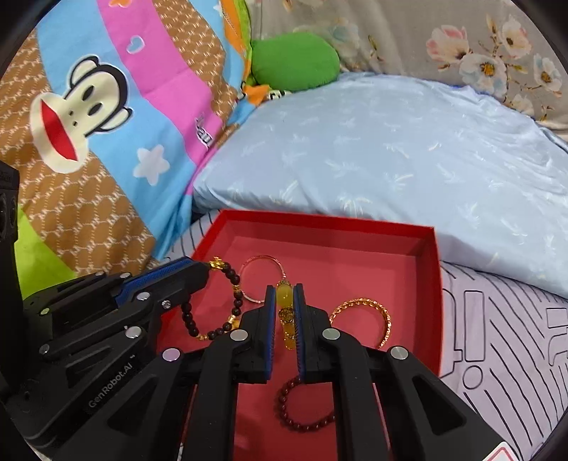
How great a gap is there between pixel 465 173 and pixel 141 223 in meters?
0.487

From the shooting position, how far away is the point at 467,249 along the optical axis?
6.85 inches

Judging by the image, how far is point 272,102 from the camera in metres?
0.585

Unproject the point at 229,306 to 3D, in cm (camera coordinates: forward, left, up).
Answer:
(22.5, 6.1, -7.3)

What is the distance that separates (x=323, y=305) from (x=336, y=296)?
0.016 metres

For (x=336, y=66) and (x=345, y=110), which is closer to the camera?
(x=345, y=110)

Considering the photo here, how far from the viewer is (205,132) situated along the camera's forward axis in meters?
0.371

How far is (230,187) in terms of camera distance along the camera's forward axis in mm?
315

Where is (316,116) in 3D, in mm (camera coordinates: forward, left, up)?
(433, -70, 272)

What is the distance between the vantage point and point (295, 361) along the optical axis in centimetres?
17.4

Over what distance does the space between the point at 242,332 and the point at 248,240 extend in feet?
0.678

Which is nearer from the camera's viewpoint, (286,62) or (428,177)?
(428,177)

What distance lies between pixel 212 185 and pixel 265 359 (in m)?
0.310

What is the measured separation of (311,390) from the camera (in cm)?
15.3

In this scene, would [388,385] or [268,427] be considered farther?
[268,427]

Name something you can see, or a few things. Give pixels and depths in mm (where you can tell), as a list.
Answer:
- thin hoop [263, 279]
- yellow stone [285, 294]: 120 mm
- maroon bracelet [302, 404]
- gold bangle [369, 318]

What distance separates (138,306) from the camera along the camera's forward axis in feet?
0.276

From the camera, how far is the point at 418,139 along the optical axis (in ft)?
1.006
